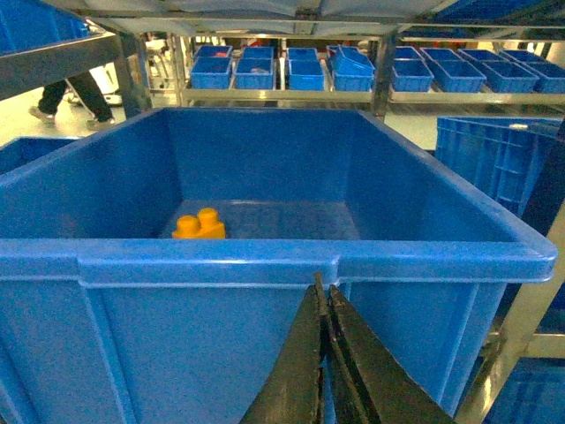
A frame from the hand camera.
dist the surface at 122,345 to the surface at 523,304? approx. 34.6 centimeters
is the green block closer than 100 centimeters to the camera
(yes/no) I don't see the green block anywhere in the frame.
